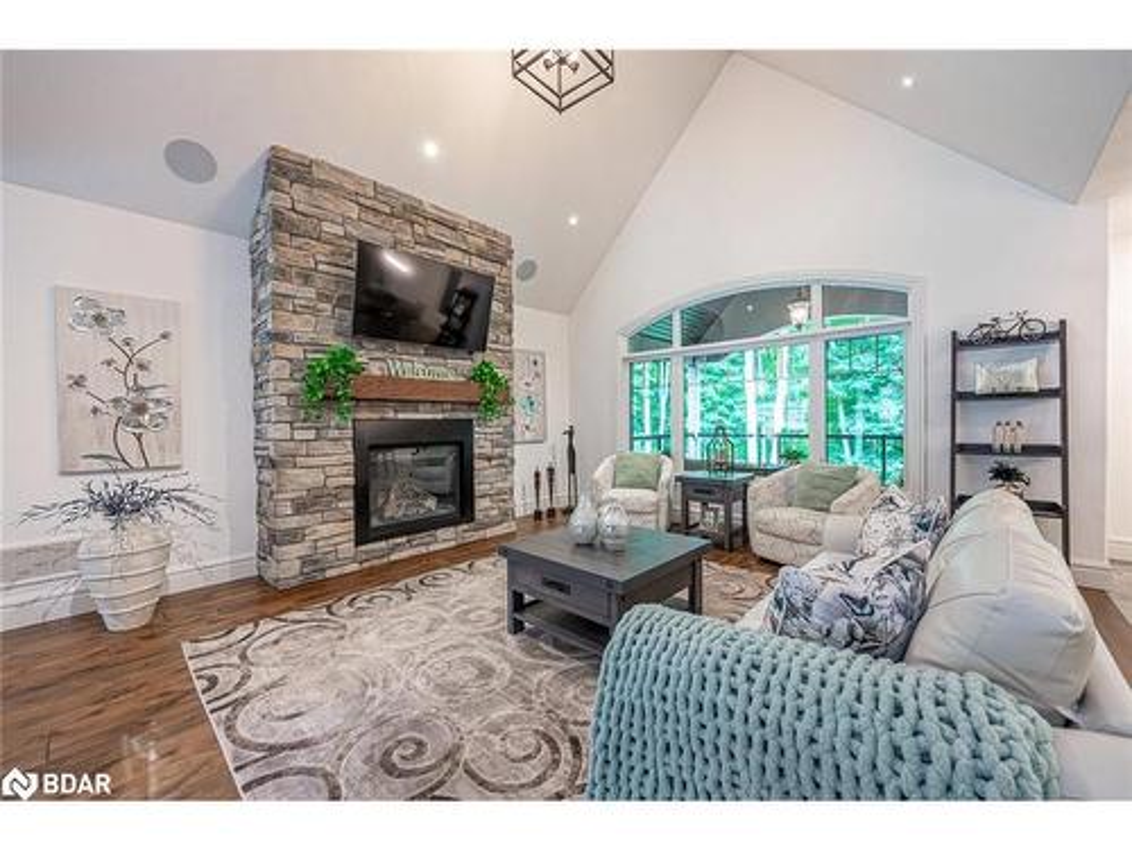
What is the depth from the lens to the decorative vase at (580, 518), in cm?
260.2
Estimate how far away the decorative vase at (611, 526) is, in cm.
251.0
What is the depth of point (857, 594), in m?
1.149
